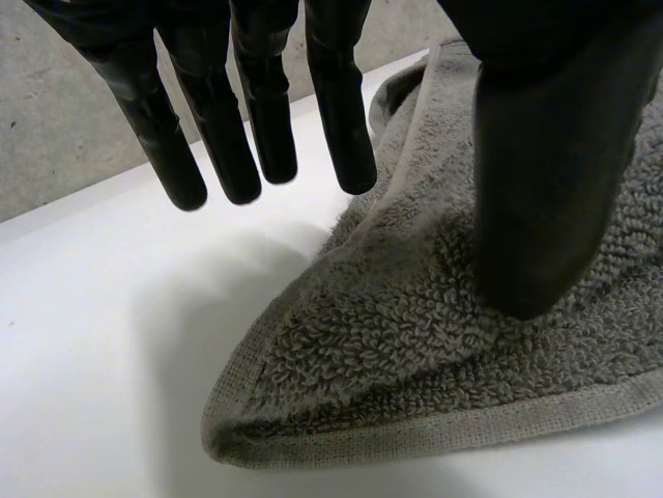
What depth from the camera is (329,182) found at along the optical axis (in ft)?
1.36

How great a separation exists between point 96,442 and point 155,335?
74 millimetres

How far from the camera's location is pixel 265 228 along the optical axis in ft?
1.18

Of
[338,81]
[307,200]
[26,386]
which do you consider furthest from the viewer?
[307,200]

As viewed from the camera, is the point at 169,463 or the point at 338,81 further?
the point at 169,463

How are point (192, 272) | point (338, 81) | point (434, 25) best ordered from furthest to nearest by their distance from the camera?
point (434, 25), point (192, 272), point (338, 81)

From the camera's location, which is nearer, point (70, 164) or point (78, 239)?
point (78, 239)

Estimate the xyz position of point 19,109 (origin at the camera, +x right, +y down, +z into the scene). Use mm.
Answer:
(-379, -173, 488)

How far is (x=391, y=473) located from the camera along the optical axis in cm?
17.2

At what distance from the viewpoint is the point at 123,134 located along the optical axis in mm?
556

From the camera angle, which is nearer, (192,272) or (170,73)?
(192,272)

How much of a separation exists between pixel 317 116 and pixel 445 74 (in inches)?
13.39

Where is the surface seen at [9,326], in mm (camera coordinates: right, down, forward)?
(-237, 54, 296)

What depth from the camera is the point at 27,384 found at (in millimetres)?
248

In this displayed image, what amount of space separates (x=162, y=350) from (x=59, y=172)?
40.1cm

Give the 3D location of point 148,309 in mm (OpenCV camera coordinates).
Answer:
(-132, 41, 291)

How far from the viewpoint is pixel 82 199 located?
49.2cm

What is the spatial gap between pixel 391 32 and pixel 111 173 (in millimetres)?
547

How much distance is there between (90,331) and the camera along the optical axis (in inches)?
11.05

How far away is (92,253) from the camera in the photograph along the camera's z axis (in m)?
0.37

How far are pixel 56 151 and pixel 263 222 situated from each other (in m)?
0.35

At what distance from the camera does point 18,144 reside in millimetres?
496

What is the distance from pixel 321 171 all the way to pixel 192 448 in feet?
1.01
